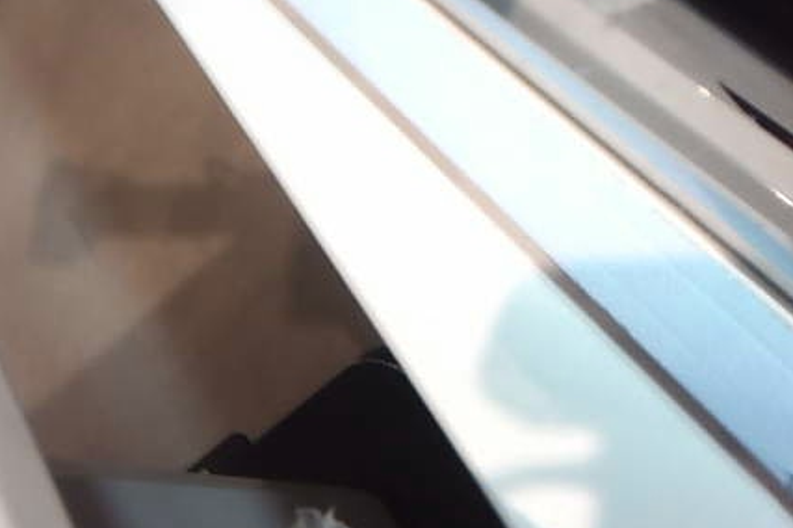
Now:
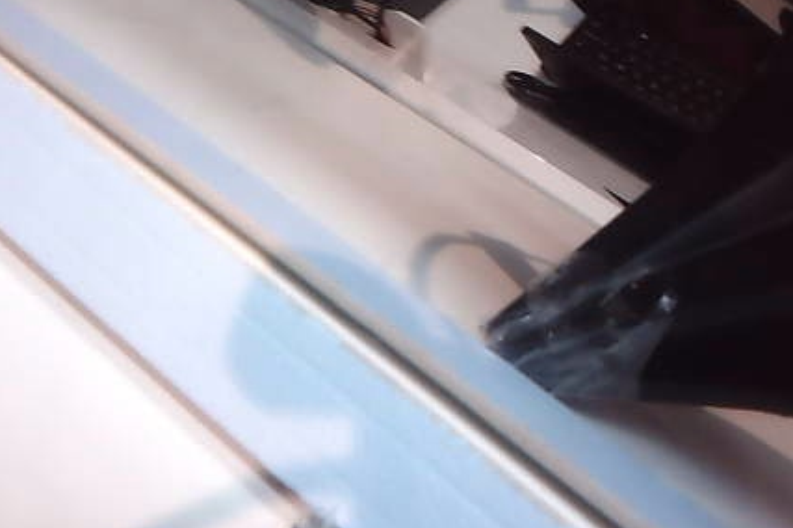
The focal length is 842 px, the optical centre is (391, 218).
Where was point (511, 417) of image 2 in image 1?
out of view
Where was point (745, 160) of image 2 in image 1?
moved
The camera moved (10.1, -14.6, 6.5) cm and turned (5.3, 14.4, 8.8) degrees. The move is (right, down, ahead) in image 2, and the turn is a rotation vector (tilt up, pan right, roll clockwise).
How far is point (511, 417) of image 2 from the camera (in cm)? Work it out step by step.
Same point in image 1: out of view, so can't triangulate
Depth ≈ 9.7 cm
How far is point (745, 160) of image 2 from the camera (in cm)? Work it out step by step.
Same point in image 1: it moved, so can't triangulate
Depth ≈ 8.7 cm
